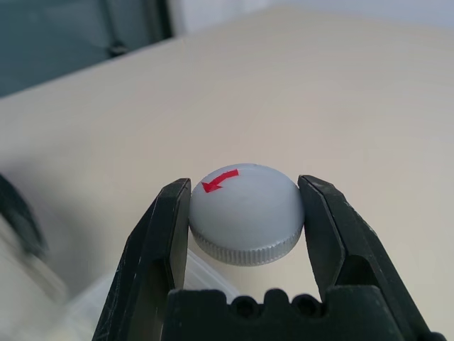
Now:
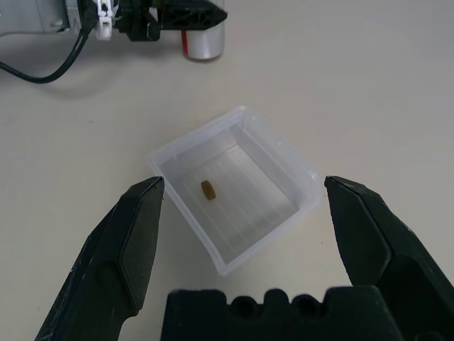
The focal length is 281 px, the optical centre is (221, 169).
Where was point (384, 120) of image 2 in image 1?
hidden
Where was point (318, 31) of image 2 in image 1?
[242, 127]
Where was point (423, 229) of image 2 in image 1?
hidden
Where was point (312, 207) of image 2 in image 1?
hidden
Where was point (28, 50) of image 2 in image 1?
out of view
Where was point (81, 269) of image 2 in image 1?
on the gripper
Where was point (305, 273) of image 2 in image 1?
out of view
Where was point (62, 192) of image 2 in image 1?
out of view
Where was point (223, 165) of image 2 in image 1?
hidden
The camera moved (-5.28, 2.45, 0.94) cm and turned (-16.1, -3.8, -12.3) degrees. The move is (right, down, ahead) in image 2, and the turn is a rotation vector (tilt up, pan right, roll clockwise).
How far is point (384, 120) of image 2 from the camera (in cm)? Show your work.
Same point in image 1: hidden, so can't triangulate
Depth ≈ 31.5 cm
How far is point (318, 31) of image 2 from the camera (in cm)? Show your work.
Same point in image 1: (242, 127)
Lens distortion: small
Corrected for the turn = (242, 127) rotated by (16.1, 3.8, 12.3) degrees = (282, 49)
Disparity in x = 282 - 318 = -36 px
Pixels from centre = 282 - 221 = 61 px
Depth = (focal length · move right - pixels from centre · move ahead) / disparity = (281 · (-5.28) - 61 · 0.94) / (-36) = (-1483.68 - 57.34) / (-36) = -1541.02 / (-36) = 42.8 cm
